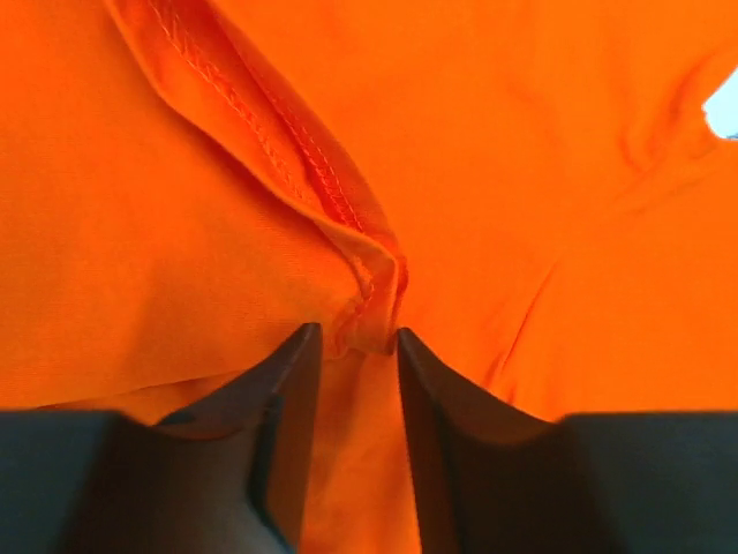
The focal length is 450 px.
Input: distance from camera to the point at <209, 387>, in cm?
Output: 14.4 centimetres.
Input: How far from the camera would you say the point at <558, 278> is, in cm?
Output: 18.1 centimetres.
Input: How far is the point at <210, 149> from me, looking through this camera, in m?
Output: 0.133 metres.
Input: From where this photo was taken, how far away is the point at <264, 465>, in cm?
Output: 7.0 centimetres.
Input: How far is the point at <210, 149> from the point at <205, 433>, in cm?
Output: 9.5 centimetres.
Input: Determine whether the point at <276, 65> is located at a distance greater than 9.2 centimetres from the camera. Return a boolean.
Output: True
